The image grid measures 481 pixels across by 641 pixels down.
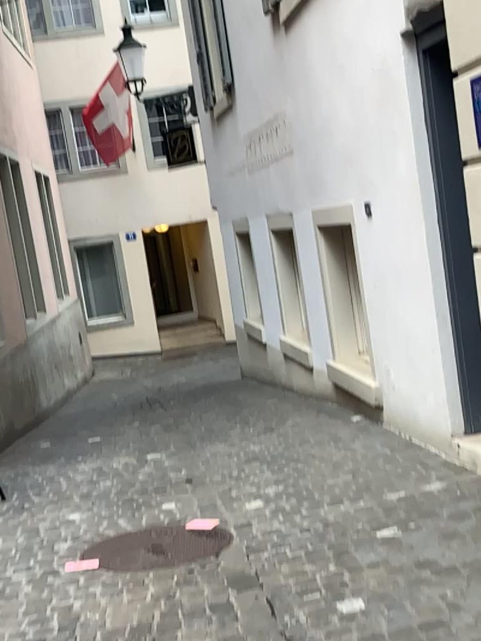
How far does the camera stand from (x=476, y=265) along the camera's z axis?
4369mm

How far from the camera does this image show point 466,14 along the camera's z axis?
13.2 feet

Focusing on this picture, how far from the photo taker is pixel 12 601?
159 inches

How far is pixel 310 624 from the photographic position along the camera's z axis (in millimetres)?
3455

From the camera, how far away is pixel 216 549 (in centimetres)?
447
